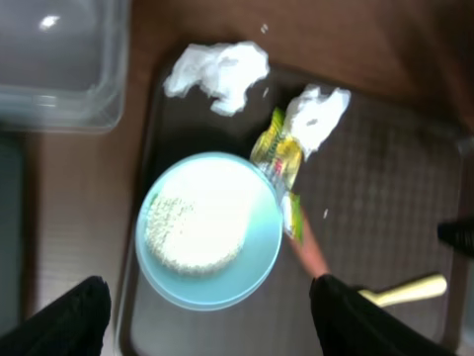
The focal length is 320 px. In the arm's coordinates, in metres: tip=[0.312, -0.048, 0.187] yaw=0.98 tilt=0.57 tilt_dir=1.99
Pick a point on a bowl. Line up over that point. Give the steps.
Bowl: pixel (212, 172)
Where the gripper would land: (139, 226)
Offset right in the image ≈ 0.064 m
Offset up in the image ≈ 0.043 m
Image right, in the arm's axes = (cos(yaw), sin(yaw)) = (cos(0.98), sin(0.98)) = (0.557, 0.830)
Image up, in the arm's axes = (-sin(yaw), cos(yaw)) = (-0.830, 0.557)
Move = offset right · image right + offset up · image up = 0.064 · (0.557, 0.830) + 0.043 · (-0.830, 0.557) = (0.000, 0.077) m
New position = tip + move = (0.312, -0.048) + (0.000, 0.077) = (0.312, 0.029) m
Length of the move = √(0.000² + 0.077²) = 0.077 m
Lined up before moving (within 0.02 m)? 0.077 ≥ 0.02, so no
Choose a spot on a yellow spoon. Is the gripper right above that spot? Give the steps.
Yellow spoon: pixel (426, 288)
Where the gripper would land: (139, 226)
Offset right in the image ≈ 0.337 m
Offset up in the image ≈ -0.087 m
Image right, in the arm's axes = (cos(yaw), sin(yaw)) = (cos(0.98), sin(0.98)) = (0.557, 0.830)
Image up, in the arm's axes = (-sin(yaw), cos(yaw)) = (-0.830, 0.557)
Move = offset right · image right + offset up · image up = 0.337 · (0.557, 0.830) + (-0.087) · (-0.830, 0.557) = (0.260, 0.231) m
New position = tip + move = (0.312, -0.048) + (0.260, 0.231) = (0.572, 0.183) m
Length of the move = √(0.260² + 0.231²) = 0.348 m
Lined up (within 0.02 m)? 0.348 ≥ 0.02, so no
